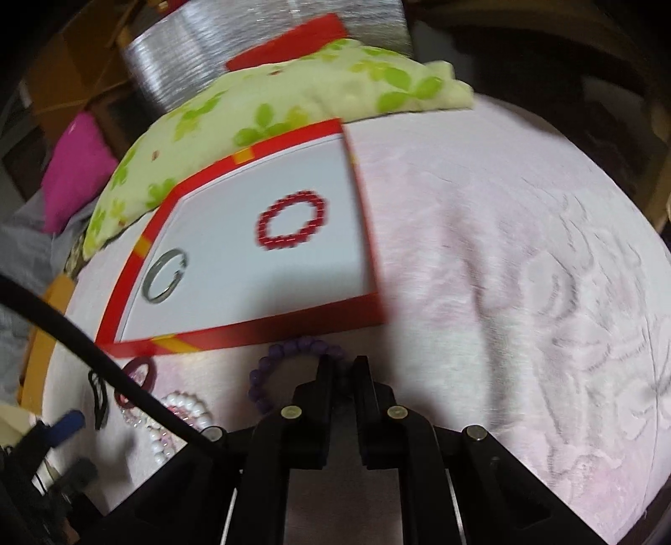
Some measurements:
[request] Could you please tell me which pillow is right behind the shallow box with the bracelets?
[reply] The one with green leaves
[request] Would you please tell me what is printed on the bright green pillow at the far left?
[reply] That pillow is actually magenta, not green.
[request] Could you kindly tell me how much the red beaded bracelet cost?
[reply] I can't tell its price from the photo.
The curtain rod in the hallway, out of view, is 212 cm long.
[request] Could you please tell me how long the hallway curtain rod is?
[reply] The hallway curtain rod is 212 cm long.
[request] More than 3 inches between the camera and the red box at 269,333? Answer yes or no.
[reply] Yes
